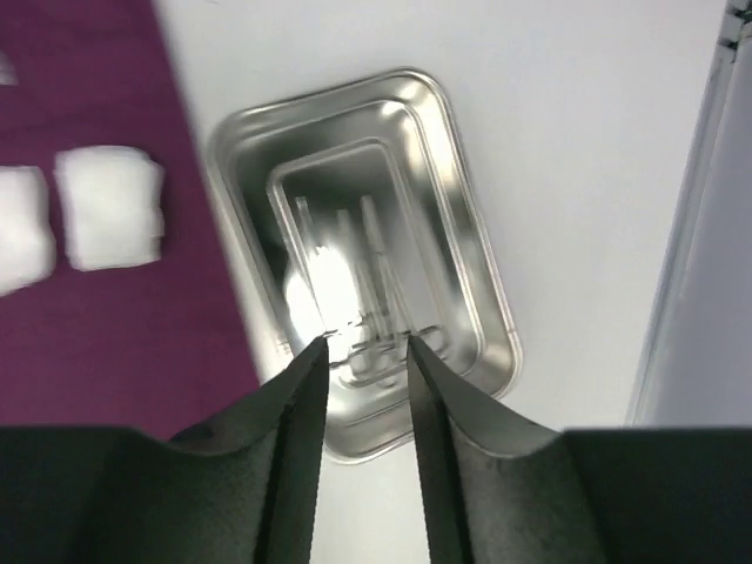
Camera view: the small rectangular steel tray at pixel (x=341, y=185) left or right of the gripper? left
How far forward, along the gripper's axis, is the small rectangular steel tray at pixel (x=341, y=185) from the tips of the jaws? 7.3in.
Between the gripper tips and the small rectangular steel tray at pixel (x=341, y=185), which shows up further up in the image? The small rectangular steel tray at pixel (x=341, y=185).
